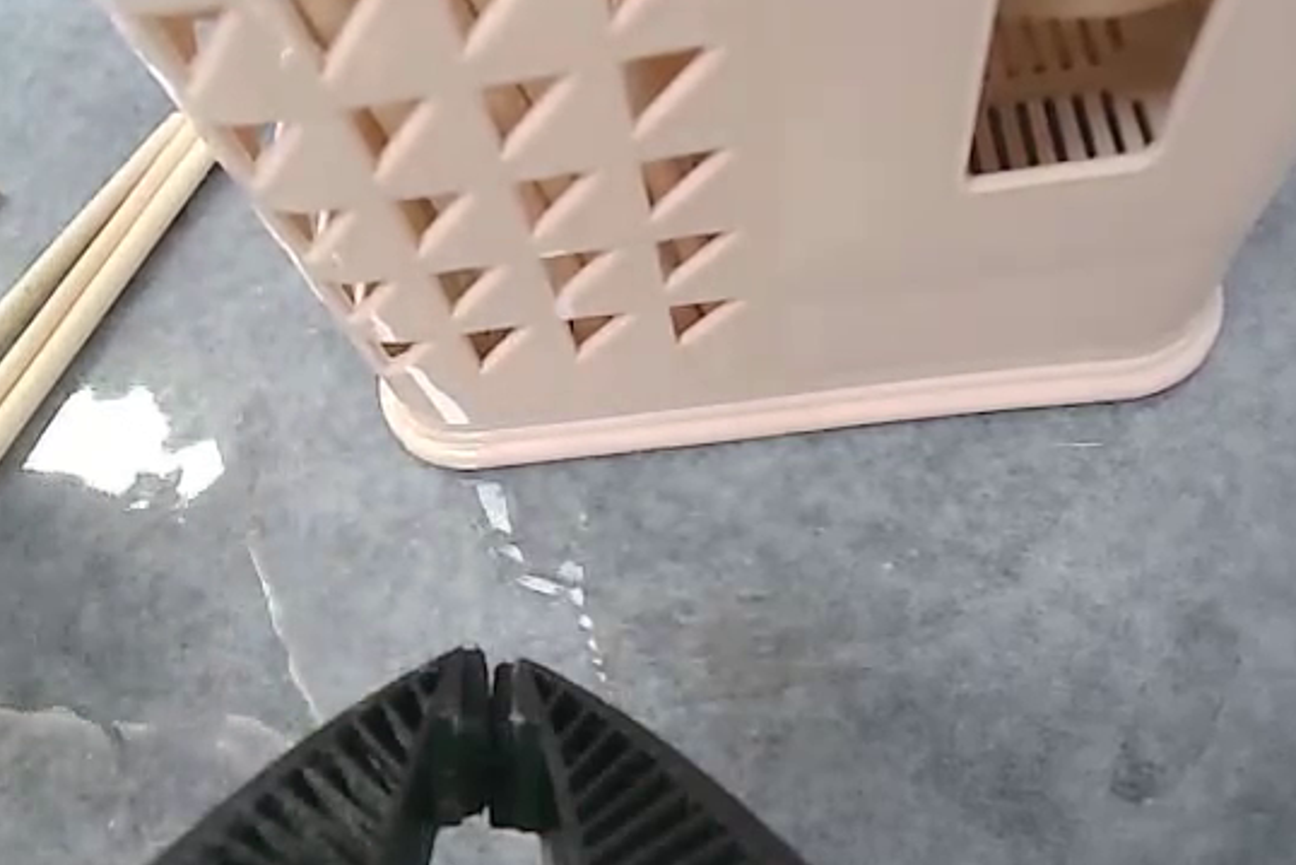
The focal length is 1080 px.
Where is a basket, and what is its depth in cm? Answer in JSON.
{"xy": [747, 198], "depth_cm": 13.6}
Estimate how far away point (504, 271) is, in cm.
14.8
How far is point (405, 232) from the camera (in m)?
0.140
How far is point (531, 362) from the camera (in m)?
0.170
